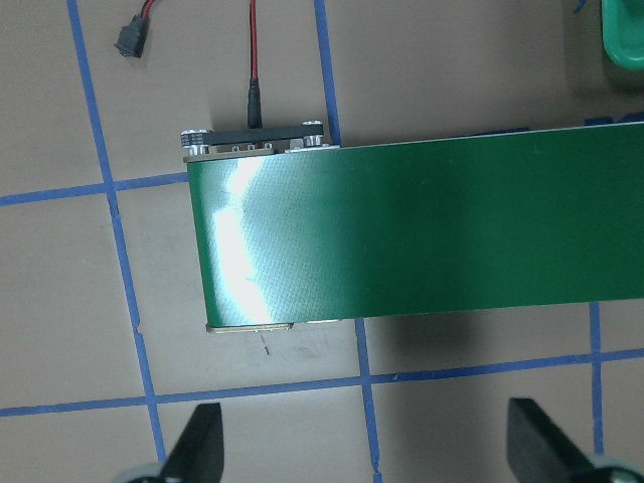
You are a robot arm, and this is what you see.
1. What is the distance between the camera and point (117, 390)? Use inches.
20.6 in, roughly.
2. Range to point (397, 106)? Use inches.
Depth: 17.9 in.
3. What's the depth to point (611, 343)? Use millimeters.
Estimated at 482 mm.
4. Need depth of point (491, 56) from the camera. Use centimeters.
Roughly 44.3 cm.
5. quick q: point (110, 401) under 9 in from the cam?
nope
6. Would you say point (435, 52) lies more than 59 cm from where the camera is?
nope
